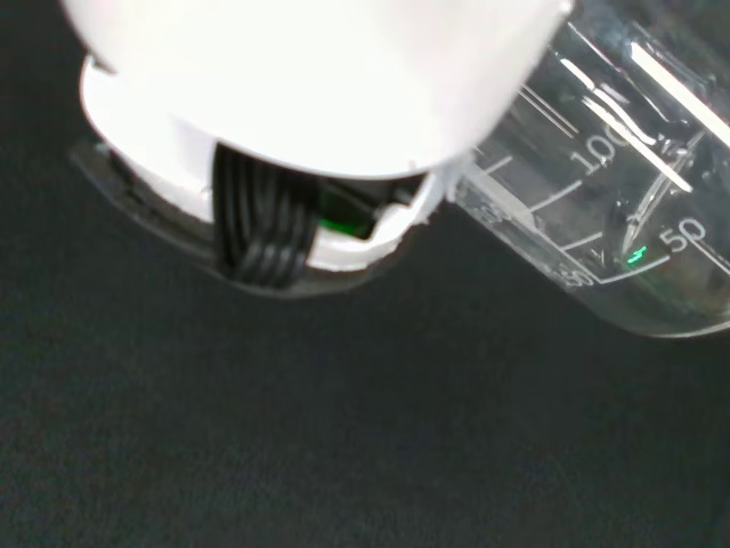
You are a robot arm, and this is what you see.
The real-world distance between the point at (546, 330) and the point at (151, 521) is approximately 16.0 centimetres.
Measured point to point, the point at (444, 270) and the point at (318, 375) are 6.2 centimetres apart.
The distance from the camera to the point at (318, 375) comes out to 24.9 centimetres.
